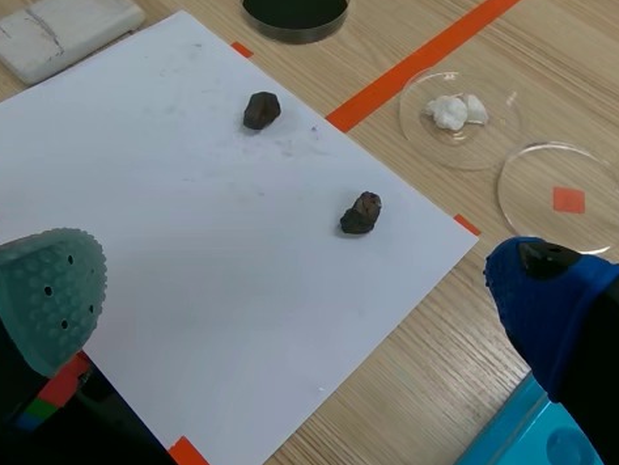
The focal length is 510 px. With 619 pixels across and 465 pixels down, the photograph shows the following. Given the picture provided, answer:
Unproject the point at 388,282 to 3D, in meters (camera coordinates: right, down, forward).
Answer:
(0.047, 0.030, 0.305)

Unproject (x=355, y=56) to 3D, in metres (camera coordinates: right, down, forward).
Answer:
(0.036, -0.136, 0.398)

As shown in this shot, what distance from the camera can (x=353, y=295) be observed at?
30.0cm

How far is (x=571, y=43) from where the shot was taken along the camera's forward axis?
40.6 cm

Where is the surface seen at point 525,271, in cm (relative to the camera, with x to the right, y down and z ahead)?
(4.2, 0.8, 9.6)

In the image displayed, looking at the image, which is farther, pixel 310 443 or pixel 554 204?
pixel 554 204

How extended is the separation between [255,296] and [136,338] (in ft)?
0.23

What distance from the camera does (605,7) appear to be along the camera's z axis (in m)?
0.43

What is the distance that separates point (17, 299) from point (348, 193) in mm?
259

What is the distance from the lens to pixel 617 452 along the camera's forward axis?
0.08 m

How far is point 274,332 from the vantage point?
0.952 ft

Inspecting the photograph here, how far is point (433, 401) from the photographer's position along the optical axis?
0.27m

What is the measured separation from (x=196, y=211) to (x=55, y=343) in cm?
23.3

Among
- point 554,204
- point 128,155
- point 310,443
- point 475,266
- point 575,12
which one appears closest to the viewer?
point 310,443

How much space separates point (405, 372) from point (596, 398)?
0.20 m

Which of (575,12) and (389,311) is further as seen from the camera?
(575,12)

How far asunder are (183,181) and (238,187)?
36 mm

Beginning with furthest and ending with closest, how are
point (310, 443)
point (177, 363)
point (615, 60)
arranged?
1. point (615, 60)
2. point (177, 363)
3. point (310, 443)

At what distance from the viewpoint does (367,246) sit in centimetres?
31.6

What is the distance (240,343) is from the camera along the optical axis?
0.29 m

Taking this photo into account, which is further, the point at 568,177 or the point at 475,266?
the point at 568,177

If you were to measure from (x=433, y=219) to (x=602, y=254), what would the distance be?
10.9 cm

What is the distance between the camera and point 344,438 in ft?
0.86
